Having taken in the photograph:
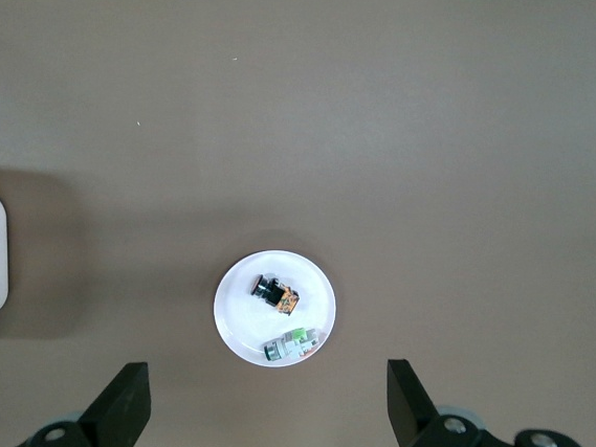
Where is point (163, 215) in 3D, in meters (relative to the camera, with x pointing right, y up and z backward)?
(-0.201, 0.012, -0.606)

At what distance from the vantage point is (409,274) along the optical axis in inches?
25.07

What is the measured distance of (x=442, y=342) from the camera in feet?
2.152

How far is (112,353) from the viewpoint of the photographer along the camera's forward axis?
24.87 inches

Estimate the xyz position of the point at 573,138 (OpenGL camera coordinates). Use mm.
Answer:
(423, 130, -619)

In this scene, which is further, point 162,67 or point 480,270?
point 480,270

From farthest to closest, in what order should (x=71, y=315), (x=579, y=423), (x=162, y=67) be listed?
(x=579, y=423) → (x=71, y=315) → (x=162, y=67)

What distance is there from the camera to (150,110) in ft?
1.913

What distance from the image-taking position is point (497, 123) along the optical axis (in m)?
0.610

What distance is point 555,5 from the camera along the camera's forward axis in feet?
1.935

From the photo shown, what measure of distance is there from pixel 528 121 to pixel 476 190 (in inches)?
5.03

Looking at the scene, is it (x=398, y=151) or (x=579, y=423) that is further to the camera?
(x=579, y=423)

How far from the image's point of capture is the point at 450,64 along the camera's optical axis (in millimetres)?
595

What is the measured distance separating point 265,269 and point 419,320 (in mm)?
260

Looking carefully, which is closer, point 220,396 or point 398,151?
point 398,151

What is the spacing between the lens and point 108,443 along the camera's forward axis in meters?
0.117

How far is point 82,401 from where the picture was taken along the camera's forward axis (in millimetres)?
640

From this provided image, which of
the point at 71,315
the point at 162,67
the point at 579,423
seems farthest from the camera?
the point at 579,423

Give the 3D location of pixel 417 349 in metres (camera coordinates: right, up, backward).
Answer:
(0.193, -0.203, -0.655)

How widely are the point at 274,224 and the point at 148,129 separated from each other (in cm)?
23.2

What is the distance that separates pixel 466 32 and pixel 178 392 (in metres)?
0.705

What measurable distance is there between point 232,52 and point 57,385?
582 millimetres

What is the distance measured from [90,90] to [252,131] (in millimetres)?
240
